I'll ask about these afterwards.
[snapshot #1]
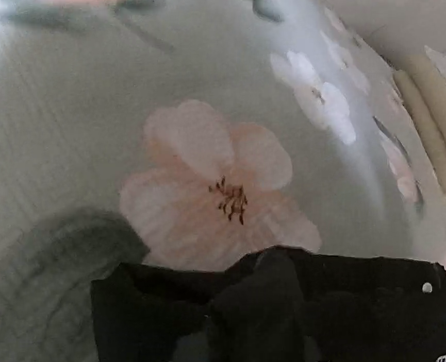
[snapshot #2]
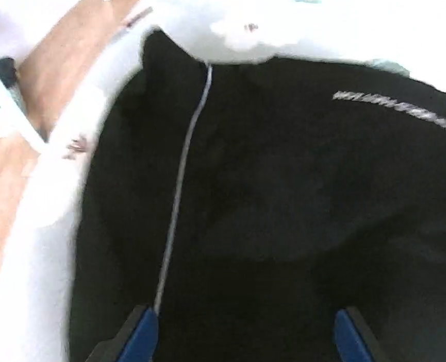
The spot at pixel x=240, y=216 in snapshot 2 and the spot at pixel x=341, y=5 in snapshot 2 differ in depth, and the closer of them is the spot at pixel x=240, y=216 in snapshot 2.
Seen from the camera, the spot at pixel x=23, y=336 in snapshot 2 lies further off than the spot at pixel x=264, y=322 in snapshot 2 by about 0.059 metres.
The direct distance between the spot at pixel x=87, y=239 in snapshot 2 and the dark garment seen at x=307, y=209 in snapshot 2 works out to 0.146 metres.
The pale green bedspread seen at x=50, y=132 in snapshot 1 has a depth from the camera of 0.186 metres.
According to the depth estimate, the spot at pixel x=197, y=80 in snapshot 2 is 0.270 metres from the camera.
